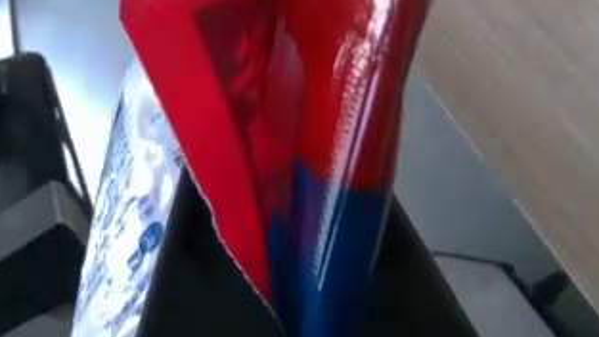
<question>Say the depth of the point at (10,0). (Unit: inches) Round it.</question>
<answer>roughly 110 in</answer>
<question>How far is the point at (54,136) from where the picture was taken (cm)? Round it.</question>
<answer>roughly 60 cm</answer>
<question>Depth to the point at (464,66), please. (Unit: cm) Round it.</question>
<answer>roughly 49 cm</answer>
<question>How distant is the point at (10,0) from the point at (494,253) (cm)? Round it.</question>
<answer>roughly 257 cm</answer>
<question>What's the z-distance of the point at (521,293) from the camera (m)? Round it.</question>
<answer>roughly 0.98 m</answer>
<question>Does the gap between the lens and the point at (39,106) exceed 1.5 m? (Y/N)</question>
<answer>N</answer>
